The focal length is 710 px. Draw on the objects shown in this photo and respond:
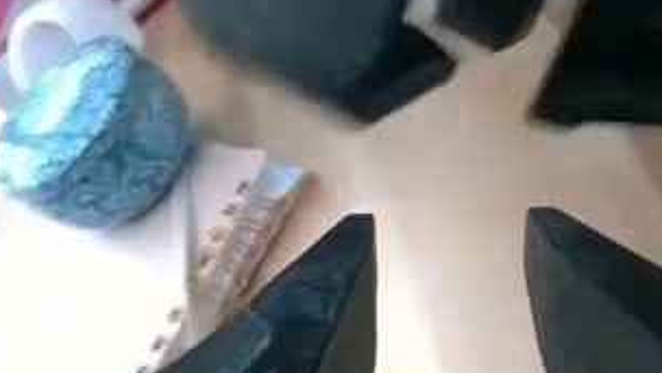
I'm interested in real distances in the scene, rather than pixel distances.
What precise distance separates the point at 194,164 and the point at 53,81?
54 mm

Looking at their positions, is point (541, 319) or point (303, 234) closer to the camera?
point (541, 319)

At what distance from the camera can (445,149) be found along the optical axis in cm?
19.9

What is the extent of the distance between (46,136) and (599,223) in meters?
0.167

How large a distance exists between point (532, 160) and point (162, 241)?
12.3 centimetres

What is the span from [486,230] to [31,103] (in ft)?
0.519

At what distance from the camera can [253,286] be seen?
0.697 ft

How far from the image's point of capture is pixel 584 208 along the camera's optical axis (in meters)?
0.165

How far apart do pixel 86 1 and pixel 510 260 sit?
0.707 feet

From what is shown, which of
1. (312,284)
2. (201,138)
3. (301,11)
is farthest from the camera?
(201,138)

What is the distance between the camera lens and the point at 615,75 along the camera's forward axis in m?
0.071

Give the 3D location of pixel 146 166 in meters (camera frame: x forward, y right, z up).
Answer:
(0.230, -0.058, 0.007)

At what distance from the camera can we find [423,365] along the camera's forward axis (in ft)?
0.551

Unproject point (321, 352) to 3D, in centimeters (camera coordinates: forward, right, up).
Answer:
(6.6, -0.1, -1.5)

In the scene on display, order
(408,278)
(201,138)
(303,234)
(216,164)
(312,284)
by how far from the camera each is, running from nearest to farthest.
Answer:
(312,284) < (408,278) < (303,234) < (216,164) < (201,138)

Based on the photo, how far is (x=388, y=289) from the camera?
185 mm

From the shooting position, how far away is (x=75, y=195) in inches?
8.88

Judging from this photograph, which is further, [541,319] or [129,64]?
[129,64]

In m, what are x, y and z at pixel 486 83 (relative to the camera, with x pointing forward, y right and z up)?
(0.203, 0.046, 0.030)

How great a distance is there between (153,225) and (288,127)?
0.056 m

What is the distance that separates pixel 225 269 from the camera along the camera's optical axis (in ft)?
0.689

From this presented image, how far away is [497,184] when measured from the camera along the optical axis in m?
0.183
